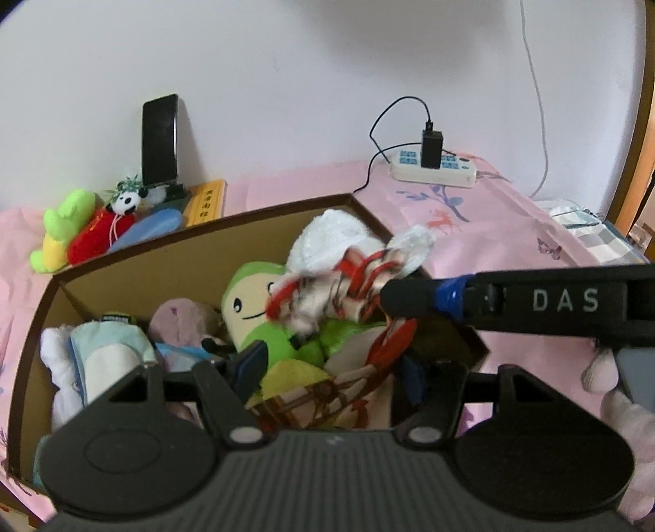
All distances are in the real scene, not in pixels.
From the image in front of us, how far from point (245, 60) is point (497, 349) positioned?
0.558m

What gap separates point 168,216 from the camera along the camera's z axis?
1.311ft

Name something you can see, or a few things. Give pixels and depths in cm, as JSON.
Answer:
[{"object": "light blue plush", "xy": [107, 348], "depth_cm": 17.2}, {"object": "red panda doll", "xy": [111, 221], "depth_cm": 40.0}, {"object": "stand", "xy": [160, 139], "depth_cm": 41.2}, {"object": "green smiling plush", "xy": [254, 307], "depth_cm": 22.5}, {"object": "white plush", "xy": [332, 242], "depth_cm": 20.0}, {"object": "brown cardboard box", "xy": [135, 262], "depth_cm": 23.2}]

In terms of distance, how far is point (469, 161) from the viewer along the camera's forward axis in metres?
0.541

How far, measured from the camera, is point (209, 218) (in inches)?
17.24

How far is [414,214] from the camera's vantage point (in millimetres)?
446

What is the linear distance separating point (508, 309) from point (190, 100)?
1.838ft

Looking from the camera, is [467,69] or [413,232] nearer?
[413,232]

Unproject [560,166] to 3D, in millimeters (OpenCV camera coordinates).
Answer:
(712, -338, 739)

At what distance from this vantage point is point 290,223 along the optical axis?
27.5cm

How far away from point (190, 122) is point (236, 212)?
0.658ft

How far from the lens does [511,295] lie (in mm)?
76

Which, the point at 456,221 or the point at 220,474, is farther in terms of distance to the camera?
the point at 456,221

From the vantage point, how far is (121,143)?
42.4 centimetres

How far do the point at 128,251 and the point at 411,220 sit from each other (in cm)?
36.7

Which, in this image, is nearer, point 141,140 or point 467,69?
point 141,140

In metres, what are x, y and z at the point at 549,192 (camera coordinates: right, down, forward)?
(0.690, -0.261, 0.794)

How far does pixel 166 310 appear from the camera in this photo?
0.762ft
